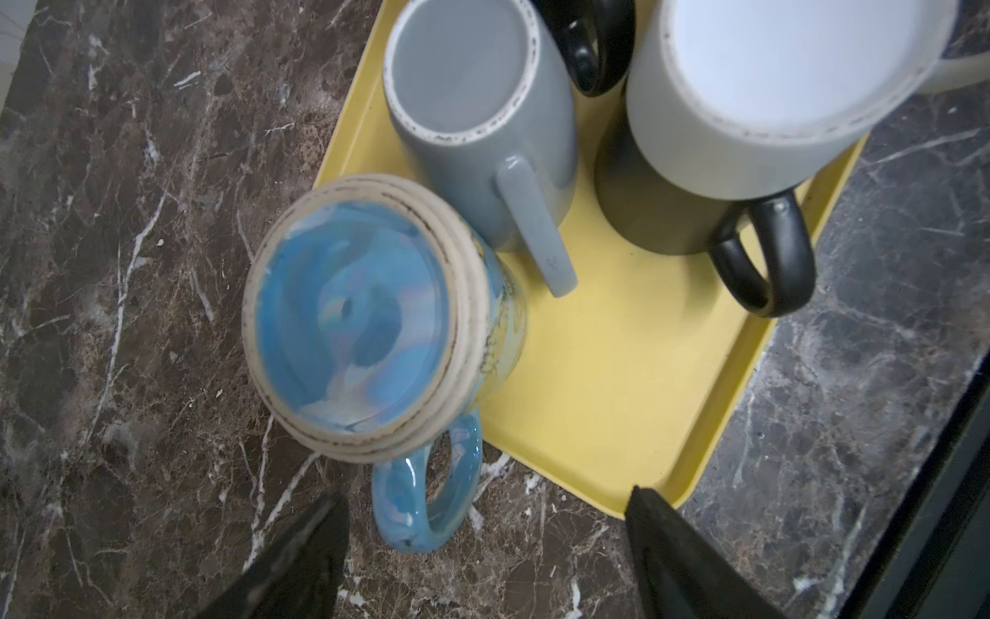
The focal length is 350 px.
Sliding a ruler held flat across the picture from its bottom edge upward, which of the grey mug seen at (x=479, y=99) or the blue glazed ceramic mug seen at (x=383, y=319) does the ruler reach first?
1. the grey mug
2. the blue glazed ceramic mug
2.
Tearing strips off a print of this image starting at its top, which of the grey mug seen at (x=479, y=99) or the blue glazed ceramic mug seen at (x=383, y=319) is torn away first?
1. the blue glazed ceramic mug
2. the grey mug
2.
